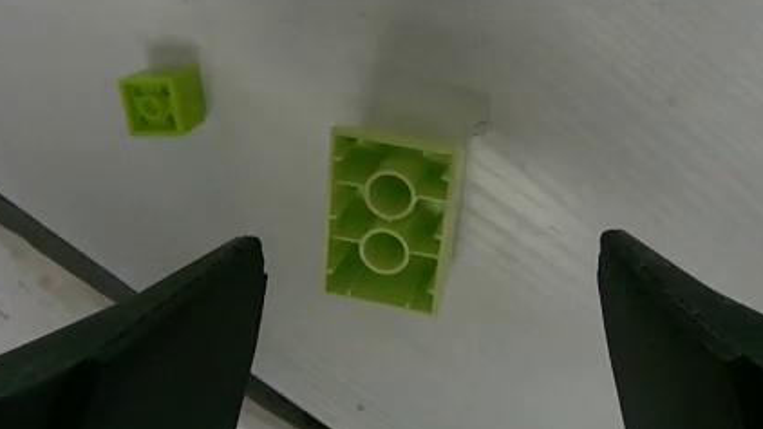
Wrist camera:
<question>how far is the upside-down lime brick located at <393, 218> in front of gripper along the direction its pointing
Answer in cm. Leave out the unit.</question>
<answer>2</answer>
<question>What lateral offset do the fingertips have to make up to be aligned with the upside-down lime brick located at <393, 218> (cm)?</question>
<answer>left by 1</answer>
